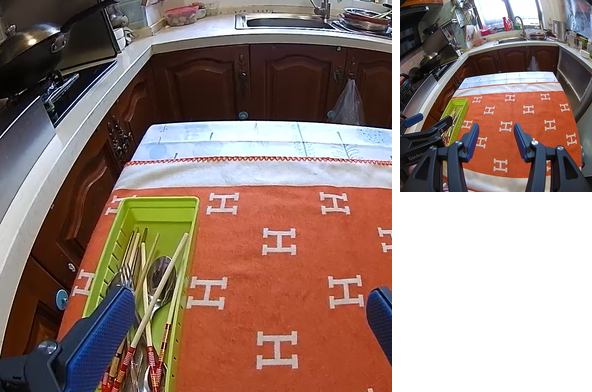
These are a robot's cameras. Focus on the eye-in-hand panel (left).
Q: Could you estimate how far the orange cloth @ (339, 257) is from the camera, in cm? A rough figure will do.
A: 32 cm.
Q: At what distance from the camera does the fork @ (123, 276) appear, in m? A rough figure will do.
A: 0.36 m.
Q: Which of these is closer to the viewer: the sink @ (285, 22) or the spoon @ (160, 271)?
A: The spoon.
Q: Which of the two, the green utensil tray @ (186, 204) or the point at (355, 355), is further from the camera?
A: The green utensil tray @ (186, 204).
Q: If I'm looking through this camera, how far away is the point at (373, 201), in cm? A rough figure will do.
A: 37 cm.
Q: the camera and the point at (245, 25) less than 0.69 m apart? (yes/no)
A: No.
